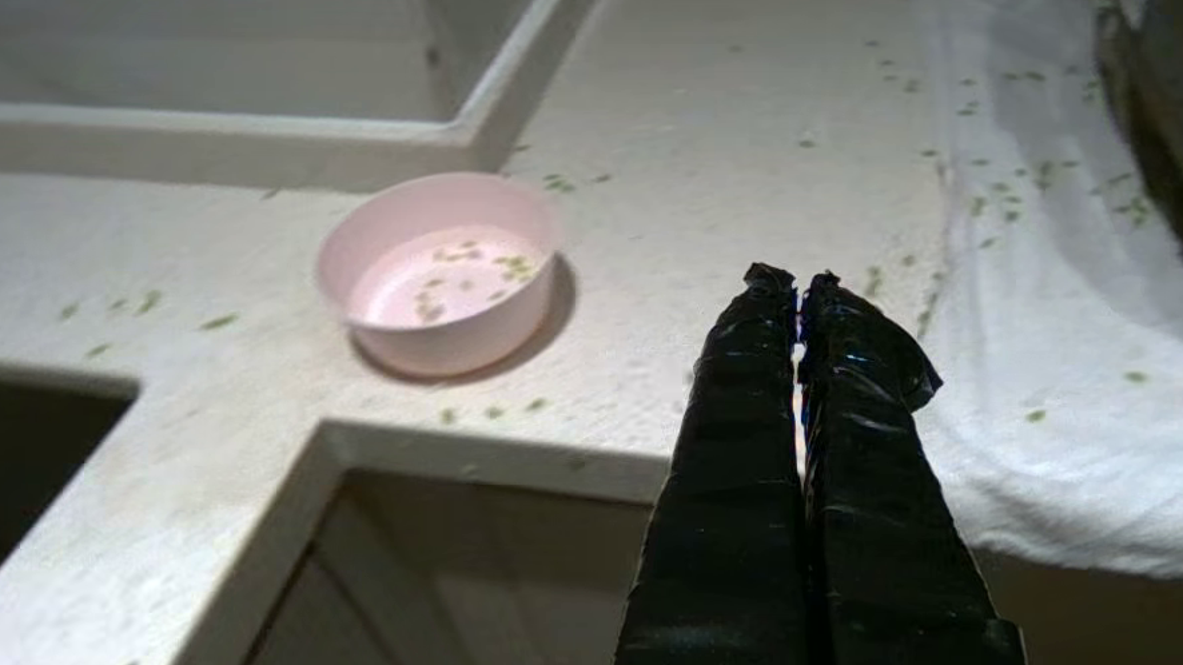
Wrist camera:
Prompt: Estimate how far from the lens the pink bowl located at x=439, y=255 is. Roughly is fine. Reply in plain English.
Response: The image puts the pink bowl located at x=439, y=255 at a depth of 47 cm.

Prompt: Estimate how far from the lens the white towel located at x=1168, y=435 is. Roughly is fine. Reply in plain English.
Response: The image puts the white towel located at x=1168, y=435 at a depth of 38 cm.

Prompt: Looking at the picture, what's the actual width of the pink bowl located at x=439, y=255? Roughly is fine. Reply in plain English.
Response: The real-world width of the pink bowl located at x=439, y=255 is close to 12 cm.

